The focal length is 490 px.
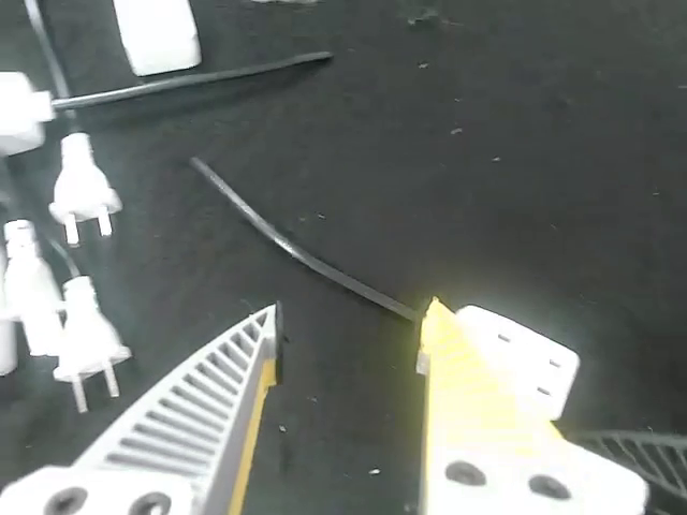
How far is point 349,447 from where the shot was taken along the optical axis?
0.190m

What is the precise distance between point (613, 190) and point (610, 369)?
0.088m

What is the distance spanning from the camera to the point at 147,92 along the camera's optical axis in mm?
231

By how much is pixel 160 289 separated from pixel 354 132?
116mm

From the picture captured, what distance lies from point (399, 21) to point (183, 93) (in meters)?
0.121

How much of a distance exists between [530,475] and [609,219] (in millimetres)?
198

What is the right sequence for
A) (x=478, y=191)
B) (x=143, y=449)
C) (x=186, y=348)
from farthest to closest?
(x=478, y=191)
(x=186, y=348)
(x=143, y=449)

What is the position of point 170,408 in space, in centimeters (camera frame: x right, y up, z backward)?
(-2.9, -2.8, -8.8)

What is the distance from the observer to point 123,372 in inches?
7.51

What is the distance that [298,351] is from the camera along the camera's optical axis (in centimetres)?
20.1

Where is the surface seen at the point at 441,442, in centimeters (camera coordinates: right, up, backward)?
(1.8, -3.1, -7.8)

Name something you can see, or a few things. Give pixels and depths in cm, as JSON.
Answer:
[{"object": "white rectangular outlet socket", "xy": [517, 361], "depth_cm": 19.0}]

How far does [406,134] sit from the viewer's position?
0.789ft

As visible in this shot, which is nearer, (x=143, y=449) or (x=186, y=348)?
(x=143, y=449)

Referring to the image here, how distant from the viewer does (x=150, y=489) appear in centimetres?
6.7

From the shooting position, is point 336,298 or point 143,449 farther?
point 336,298

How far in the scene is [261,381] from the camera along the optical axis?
103 millimetres

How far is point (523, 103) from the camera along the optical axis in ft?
0.830
